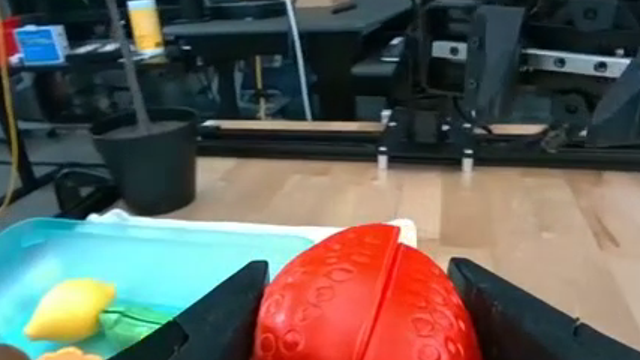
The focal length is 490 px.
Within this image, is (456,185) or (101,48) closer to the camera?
(456,185)

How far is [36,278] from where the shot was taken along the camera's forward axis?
0.40 meters

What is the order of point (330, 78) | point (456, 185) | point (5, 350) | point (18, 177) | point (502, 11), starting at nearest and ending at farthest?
point (502, 11), point (5, 350), point (456, 185), point (330, 78), point (18, 177)

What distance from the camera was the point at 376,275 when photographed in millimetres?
84

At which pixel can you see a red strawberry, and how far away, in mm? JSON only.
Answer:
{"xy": [364, 347], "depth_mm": 73}

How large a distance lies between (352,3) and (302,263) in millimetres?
1202

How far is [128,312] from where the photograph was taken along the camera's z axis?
330 mm

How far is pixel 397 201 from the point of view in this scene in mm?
544

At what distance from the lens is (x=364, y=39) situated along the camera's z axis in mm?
940

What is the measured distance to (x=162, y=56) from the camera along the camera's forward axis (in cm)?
197.6

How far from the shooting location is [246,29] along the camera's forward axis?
39.68 inches

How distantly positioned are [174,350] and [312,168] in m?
0.58

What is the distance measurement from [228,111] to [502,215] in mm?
2080

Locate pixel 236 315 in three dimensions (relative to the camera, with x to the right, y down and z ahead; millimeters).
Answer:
(-14, 22, 77)

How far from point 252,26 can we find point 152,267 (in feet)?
2.46

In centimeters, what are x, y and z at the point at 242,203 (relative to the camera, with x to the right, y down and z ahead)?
(-9.1, 2.7, 56.1)

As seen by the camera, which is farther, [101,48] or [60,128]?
[60,128]

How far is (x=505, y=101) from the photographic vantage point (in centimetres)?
25.4
